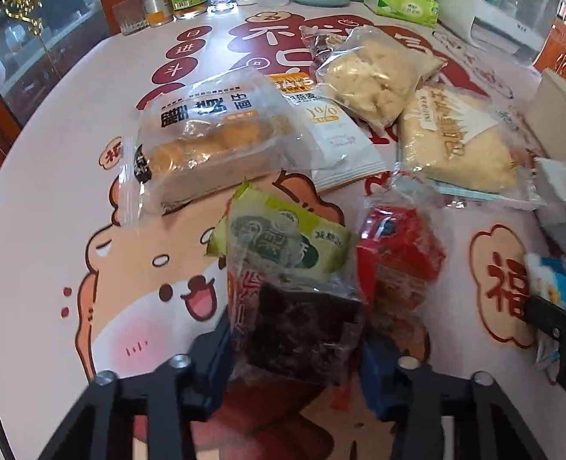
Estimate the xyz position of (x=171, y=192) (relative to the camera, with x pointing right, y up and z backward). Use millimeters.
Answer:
(-60, 21, -134)

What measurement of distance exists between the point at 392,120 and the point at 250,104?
100 millimetres

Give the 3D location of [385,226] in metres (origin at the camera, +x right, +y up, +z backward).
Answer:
(0.045, 0.002, -0.111)

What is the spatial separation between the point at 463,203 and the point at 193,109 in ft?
0.61

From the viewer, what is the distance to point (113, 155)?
185mm

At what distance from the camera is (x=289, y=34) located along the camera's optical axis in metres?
0.28

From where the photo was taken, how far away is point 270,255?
0.11 m

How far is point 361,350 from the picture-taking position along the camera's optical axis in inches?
3.57

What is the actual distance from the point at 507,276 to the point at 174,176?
21.4 centimetres

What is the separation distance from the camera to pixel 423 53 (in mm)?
233

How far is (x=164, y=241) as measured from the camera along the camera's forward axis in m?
0.15

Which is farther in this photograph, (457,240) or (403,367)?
(457,240)

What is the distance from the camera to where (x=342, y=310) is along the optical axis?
9.2 centimetres

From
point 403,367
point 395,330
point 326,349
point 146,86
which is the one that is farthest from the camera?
point 146,86

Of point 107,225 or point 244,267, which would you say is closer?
point 244,267

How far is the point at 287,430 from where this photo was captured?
0.324 feet

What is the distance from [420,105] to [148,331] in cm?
23.5

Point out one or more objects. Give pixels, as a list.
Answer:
- table (34,212)
